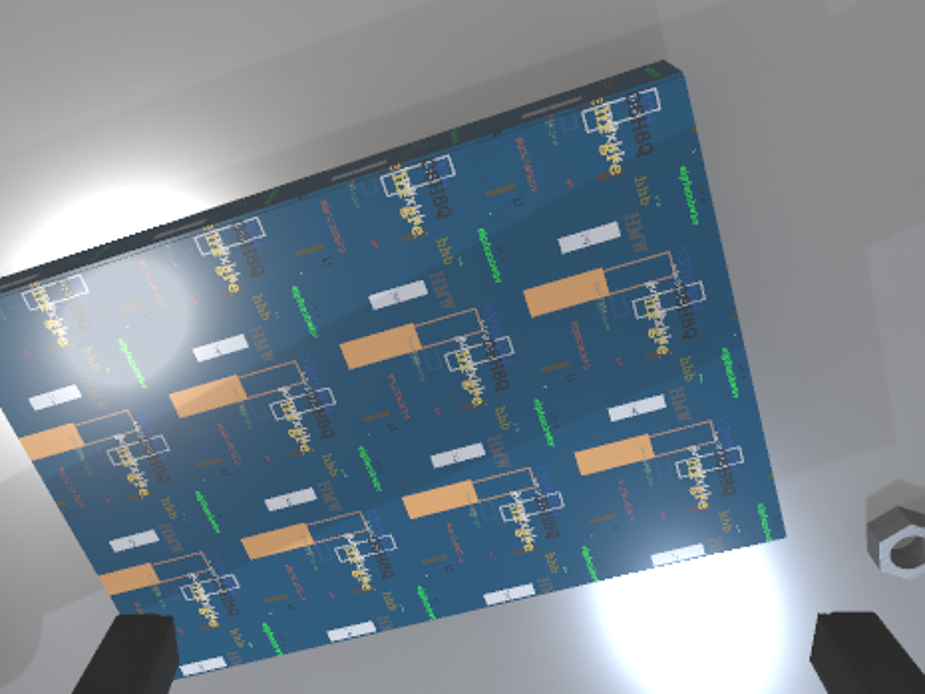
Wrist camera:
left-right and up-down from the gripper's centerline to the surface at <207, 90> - Left 7 centimeters; up 7 centimeters.
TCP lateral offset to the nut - Right 14 centimeters.
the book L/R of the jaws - Left.
